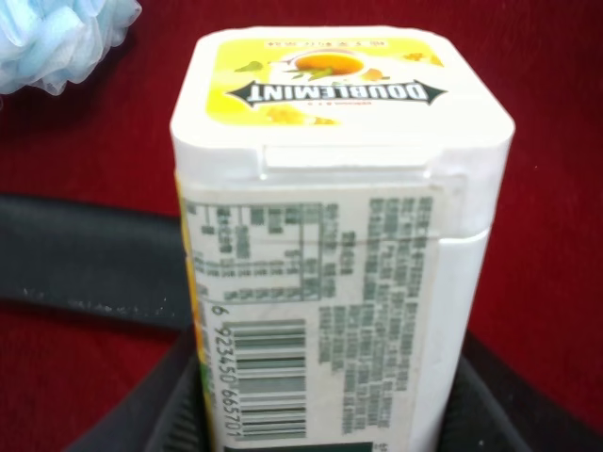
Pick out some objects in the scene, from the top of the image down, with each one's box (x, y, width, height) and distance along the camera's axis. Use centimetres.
- light blue bath sponge: [0, 0, 141, 95], 35.7 cm
- black strap: [0, 196, 191, 134], 34.9 cm

